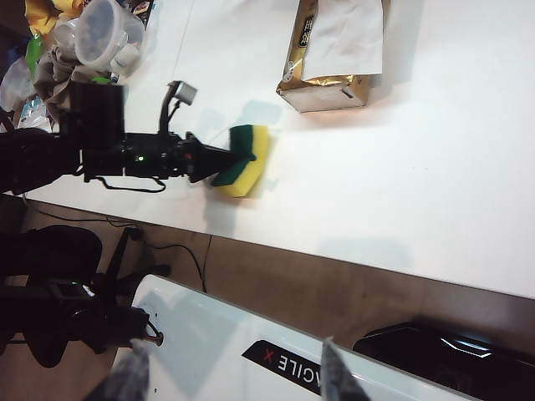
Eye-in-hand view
Would a rightward swipe starting at the tissue pack, as seen by the camera, head toward the sponge?
(A) yes (B) no
Answer: B
If a wiper moved rightward across the whole photo, which would it pass later, the tissue pack or the sponge?
(A) the tissue pack (B) the sponge
Answer: A
